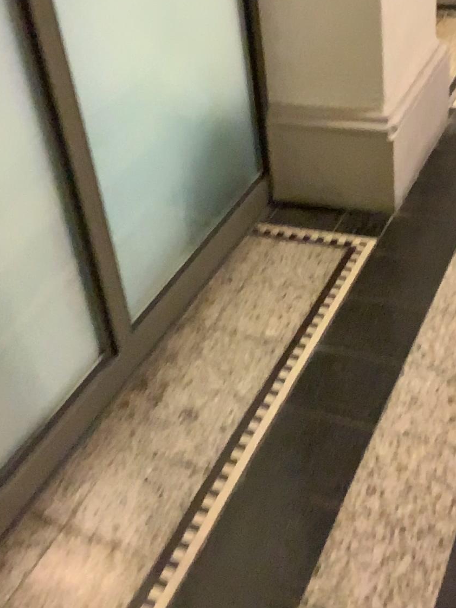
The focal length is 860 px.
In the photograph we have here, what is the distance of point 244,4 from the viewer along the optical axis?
2181 mm

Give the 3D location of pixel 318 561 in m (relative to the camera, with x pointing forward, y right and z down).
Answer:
(1.51, 0.15, 0.44)

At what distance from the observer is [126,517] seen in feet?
5.39

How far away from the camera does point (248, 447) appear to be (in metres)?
1.75

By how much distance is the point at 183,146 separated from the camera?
2.05m

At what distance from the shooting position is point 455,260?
2171mm

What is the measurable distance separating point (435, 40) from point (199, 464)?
197cm

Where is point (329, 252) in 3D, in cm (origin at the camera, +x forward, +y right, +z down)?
(227, 27, -14)

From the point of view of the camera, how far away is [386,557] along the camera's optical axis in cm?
150

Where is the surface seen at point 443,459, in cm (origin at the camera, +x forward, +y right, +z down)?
(165, 41, 30)

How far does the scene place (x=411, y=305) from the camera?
2.04m

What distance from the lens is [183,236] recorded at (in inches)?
84.2

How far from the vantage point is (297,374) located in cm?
190

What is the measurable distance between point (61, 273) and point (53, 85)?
37 cm

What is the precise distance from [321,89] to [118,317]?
2.81 feet
